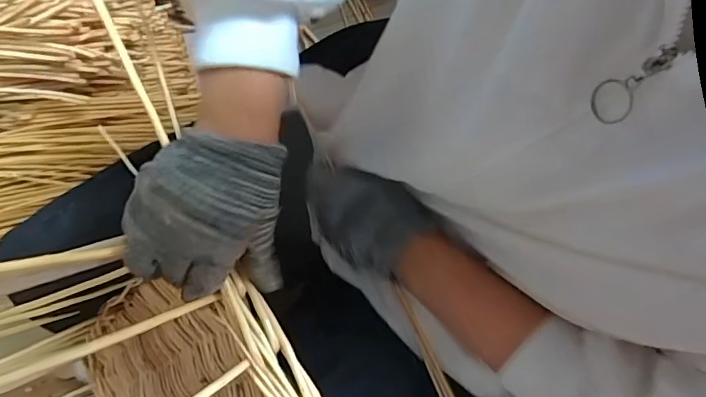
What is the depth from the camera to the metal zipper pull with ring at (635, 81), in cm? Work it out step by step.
Edge pixels: (597, 120), (673, 44)
Real size across the view ≈ 4.8 cm
Size in pixels = √((673 − 597)² + (120 − 44)²) = 107 px
Focal length ≈ 480 px
Depth = focal length × real size ÷ size in pixels = 480 × 4.8 ÷ 107 = 21.5 cm
